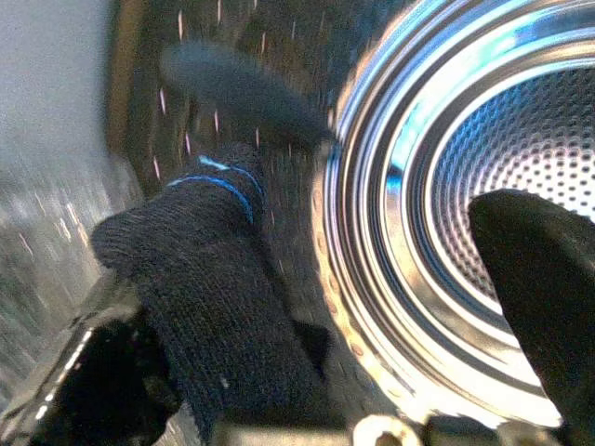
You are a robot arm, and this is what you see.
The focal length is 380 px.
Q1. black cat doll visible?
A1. no

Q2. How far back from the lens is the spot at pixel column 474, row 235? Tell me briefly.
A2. About 9.6 cm from the camera.

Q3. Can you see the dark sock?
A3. yes

